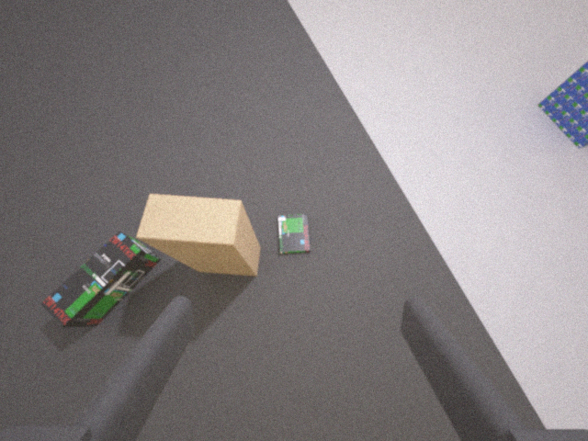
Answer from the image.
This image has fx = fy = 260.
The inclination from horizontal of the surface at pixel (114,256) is 0°.
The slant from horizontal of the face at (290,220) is 0°.
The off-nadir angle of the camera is 21°.
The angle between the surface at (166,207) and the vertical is 90°.
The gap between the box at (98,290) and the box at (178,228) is 6 cm.
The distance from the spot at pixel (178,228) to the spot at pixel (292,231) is 19 cm.
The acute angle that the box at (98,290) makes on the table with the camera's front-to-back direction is 35°.
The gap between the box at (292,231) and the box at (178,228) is 3 cm.
